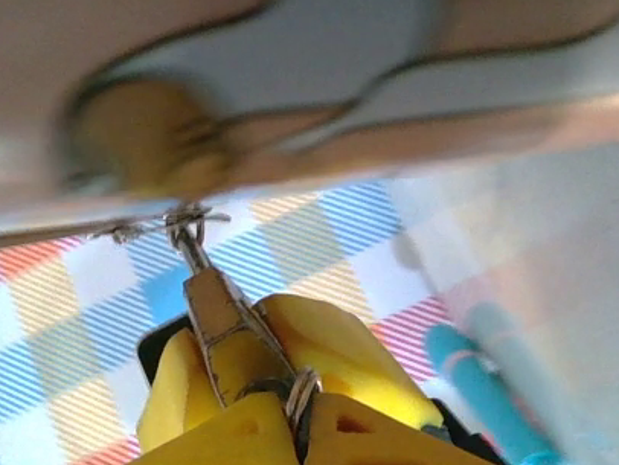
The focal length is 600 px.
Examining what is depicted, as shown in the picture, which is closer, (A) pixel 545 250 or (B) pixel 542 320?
(A) pixel 545 250

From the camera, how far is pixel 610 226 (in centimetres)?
18.8

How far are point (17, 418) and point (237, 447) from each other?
81.5 cm

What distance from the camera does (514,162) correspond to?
0.792 ft

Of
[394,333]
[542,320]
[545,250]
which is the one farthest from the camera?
[394,333]

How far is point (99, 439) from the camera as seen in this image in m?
0.761

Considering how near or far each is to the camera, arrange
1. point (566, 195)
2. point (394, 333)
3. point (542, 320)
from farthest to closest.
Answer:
point (394, 333)
point (542, 320)
point (566, 195)

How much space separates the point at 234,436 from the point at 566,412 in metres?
0.325

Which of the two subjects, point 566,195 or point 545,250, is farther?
point 545,250

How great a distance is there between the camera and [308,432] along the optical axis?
7.9 centimetres

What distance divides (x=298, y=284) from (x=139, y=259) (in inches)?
8.49

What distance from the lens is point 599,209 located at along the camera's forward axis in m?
0.189

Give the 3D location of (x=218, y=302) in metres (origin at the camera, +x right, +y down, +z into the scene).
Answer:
(-0.016, 0.012, 0.107)

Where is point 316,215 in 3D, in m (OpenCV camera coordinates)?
(0.008, -0.023, 0.792)

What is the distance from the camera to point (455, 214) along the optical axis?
1.284ft

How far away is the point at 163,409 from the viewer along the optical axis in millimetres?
114

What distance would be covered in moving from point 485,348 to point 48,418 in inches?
22.27

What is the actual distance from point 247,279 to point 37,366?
0.300m

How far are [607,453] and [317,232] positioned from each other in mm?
510

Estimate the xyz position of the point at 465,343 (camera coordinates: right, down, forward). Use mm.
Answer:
(146, 104, 572)

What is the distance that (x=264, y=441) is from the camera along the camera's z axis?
76mm

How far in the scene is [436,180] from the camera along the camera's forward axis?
39.5cm

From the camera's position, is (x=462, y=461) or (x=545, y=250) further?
(x=545, y=250)
